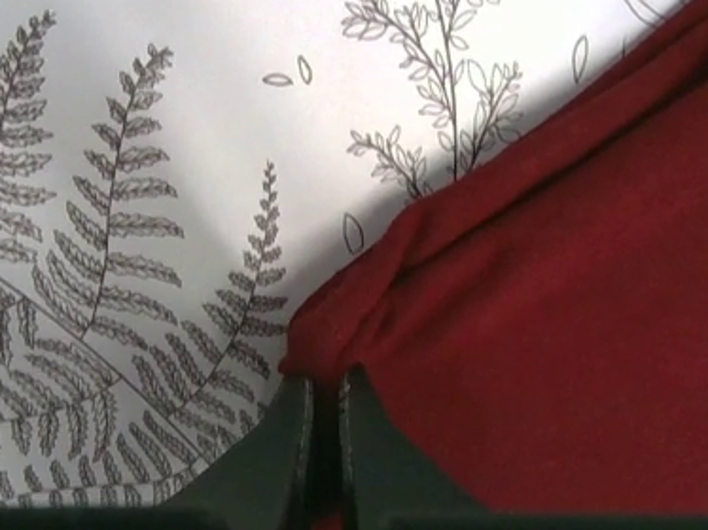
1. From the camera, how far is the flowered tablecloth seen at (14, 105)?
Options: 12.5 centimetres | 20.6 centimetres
12.5 centimetres
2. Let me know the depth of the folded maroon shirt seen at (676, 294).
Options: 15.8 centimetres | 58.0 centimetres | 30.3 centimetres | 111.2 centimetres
15.8 centimetres
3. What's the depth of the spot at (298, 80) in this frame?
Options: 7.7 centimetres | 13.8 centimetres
13.8 centimetres
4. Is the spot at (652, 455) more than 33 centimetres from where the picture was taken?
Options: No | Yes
No
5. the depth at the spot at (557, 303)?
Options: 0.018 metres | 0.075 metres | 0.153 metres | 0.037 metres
0.153 metres
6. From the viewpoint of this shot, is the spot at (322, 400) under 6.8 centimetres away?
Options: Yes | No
No
